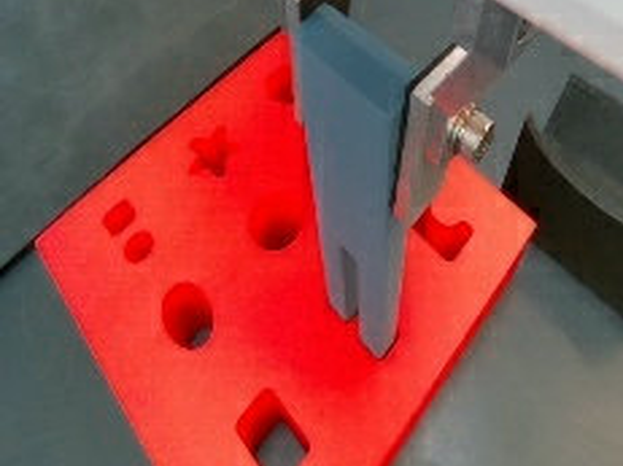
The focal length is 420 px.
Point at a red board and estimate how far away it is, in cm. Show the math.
Position in the image: (206, 227)
Edge pixels: (89, 192), (414, 419)
Apparent span = √((414 - 89)² + (419 - 192)²) = 396 px
Physical span ≈ 23.6 cm
Distance from the camera = focal length × physical span / apparent span = 420 × 23.6 / 396 = 25.0 cm
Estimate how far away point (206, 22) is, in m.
0.38
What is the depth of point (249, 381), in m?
0.23
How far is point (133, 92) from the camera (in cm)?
35.4
